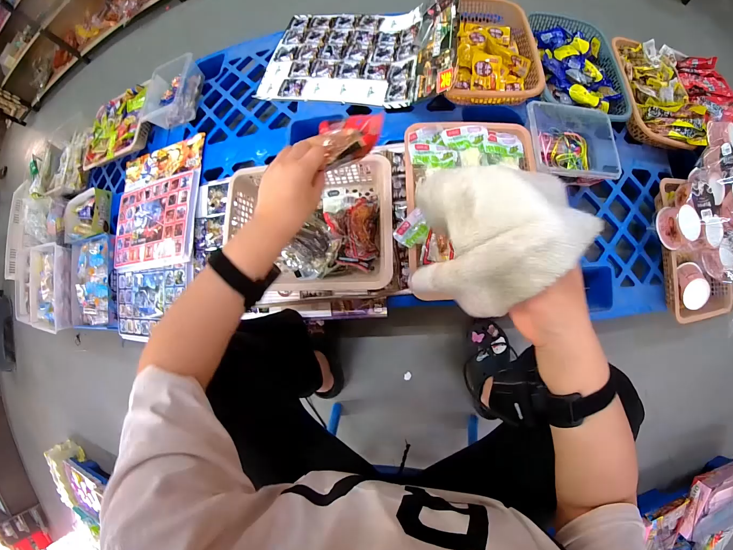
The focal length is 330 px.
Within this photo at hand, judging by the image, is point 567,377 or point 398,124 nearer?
point 567,377

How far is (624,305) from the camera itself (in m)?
0.588

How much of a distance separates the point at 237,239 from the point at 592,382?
0.364 metres

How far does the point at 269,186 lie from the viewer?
0.346 metres

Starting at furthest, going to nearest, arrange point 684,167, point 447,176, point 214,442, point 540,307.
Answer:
point 684,167, point 447,176, point 214,442, point 540,307

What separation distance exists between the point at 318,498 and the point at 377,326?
0.632m

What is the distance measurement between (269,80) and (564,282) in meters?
0.848

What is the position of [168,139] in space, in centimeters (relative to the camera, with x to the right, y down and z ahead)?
(-60.1, -39.4, 79.1)

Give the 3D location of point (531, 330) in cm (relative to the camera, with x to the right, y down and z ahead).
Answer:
(12.6, 4.3, 23.0)

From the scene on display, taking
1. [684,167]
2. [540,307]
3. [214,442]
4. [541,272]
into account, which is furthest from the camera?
[684,167]

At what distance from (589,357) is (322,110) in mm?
733

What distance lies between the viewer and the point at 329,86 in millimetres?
709

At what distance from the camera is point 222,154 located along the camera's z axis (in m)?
0.749

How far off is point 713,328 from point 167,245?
1.455 metres

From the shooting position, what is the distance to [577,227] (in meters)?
0.169

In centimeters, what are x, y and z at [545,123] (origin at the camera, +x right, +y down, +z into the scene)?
(40.3, -35.7, 62.3)

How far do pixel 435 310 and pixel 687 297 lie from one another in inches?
24.35

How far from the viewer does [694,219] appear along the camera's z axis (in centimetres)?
41.7

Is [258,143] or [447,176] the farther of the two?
[258,143]

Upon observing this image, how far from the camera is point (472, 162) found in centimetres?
56.7

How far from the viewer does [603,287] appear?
593mm

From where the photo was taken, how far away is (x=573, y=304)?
0.633ft
